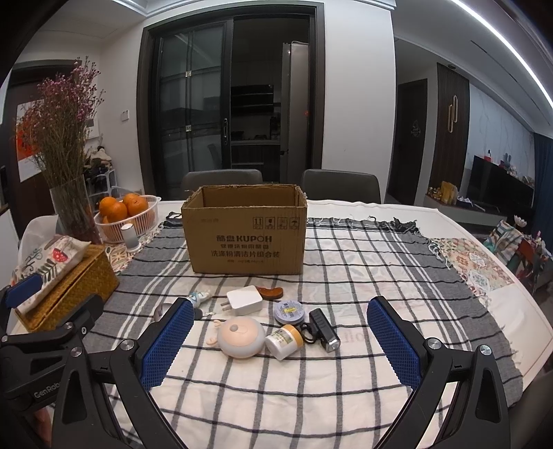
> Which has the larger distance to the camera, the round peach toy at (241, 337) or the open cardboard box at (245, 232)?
The open cardboard box
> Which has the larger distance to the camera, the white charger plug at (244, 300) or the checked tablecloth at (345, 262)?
The checked tablecloth
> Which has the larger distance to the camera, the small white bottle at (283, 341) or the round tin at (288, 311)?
The round tin
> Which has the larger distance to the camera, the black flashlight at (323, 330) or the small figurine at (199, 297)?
The small figurine
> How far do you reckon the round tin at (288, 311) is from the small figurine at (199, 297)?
15.6 cm
